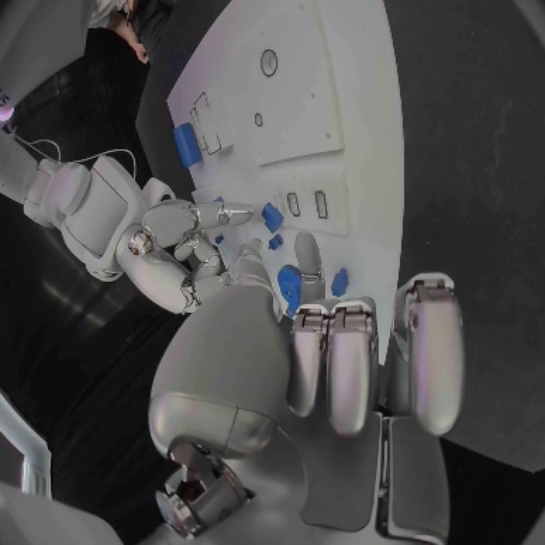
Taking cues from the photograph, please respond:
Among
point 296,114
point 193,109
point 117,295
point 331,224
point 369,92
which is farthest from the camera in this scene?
point 117,295

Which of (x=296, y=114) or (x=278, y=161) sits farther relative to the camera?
(x=278, y=161)

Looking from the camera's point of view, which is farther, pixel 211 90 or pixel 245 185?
pixel 245 185

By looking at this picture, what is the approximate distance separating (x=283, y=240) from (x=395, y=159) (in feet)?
0.530

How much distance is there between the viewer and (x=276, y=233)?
25.8 centimetres

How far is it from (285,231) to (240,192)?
8.6cm

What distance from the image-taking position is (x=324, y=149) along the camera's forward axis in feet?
0.472

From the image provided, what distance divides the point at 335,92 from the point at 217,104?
153 mm

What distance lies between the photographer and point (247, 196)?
260 mm

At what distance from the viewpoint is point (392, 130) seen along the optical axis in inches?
4.13

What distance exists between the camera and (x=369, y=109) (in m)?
0.108

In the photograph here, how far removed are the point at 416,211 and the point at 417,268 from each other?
4.3 cm

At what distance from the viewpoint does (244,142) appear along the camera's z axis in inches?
8.36

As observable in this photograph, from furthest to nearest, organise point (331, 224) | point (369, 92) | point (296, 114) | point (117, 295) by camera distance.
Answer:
point (117, 295)
point (331, 224)
point (296, 114)
point (369, 92)

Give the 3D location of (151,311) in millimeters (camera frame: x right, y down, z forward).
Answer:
(-894, 225, 1213)

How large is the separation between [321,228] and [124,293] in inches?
54.65

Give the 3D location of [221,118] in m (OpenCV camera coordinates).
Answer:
(-0.065, -0.156, 0.206)

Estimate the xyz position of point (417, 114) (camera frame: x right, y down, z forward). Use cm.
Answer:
(9.8, -8.8, 8.9)

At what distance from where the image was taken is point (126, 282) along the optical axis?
106.0 centimetres

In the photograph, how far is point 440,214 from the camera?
4.25 inches

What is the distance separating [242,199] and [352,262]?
172mm

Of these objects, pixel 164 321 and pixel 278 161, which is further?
pixel 164 321

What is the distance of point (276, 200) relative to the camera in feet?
0.703
